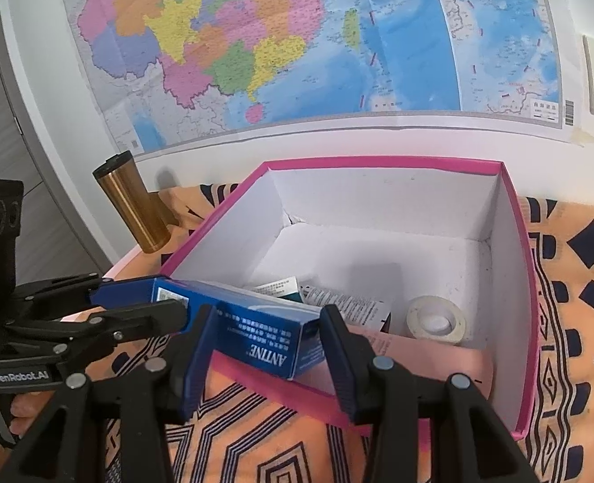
Operator: Would you say the orange patterned cloth @ (277,476) sits under 3 inches away from the camera? (Y/N)
Robot: N
Operator: How far back from the lens is the surface at (462,301) in inches? Just the number.
Robot: 9.1
Operator: Give the 3D distance separating the map @ (299,42) and the surface at (133,244). Answer in inches. Just the number.
Robot: 41.6
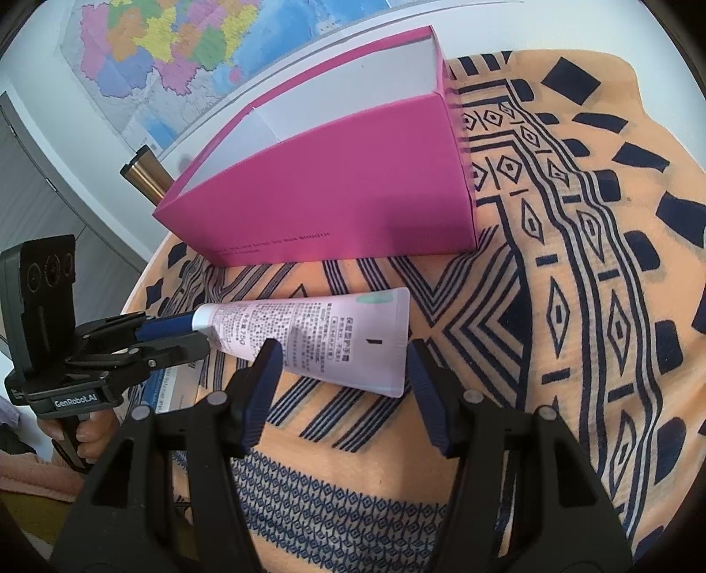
Operator: Would you say the gold cylinder @ (145,176) sits under 8.4 inches away from the camera? (Y/N)
Robot: N
Operator: How far back from the lens is the box @ (344,193) in inches? Just the number.
Robot: 5.7
Operator: Give the 3D distance separating the surface at (301,492) and the surface at (238,184). Answer in inches. Just the number.
Robot: 7.5
